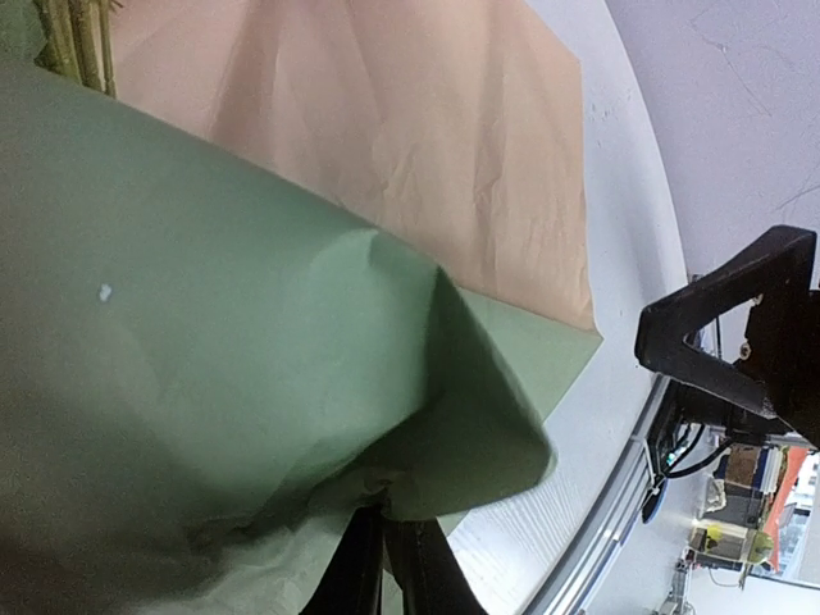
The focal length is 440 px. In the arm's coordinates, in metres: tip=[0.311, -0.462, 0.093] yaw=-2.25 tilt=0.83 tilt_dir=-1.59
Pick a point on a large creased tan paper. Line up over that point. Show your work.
Large creased tan paper: pixel (426, 114)
Spot straight below the gripper: (275, 449)
Error right in the image ~ 0.080 m
Error up in the image ~ 0.147 m
Image right, in the arm's axes = (cos(yaw), sin(yaw)) = (cos(-2.25), sin(-2.25)) = (-0.628, -0.778)
Image up, in the arm's axes = (-sin(yaw), cos(yaw)) = (0.778, -0.628)
Move = error right * image right + error up * image up = 0.080 * (-0.628, -0.778) + 0.147 * (0.778, -0.628) = (0.064, -0.155) m
Target = tip + move = (0.311, -0.462) + (0.064, -0.155) = (0.375, -0.617) m
Length of the move = sqrt(0.064**2 + (-0.155)**2) = 0.168 m
Lined up already (within 0.02 m)? 0.168 >= 0.02, so no
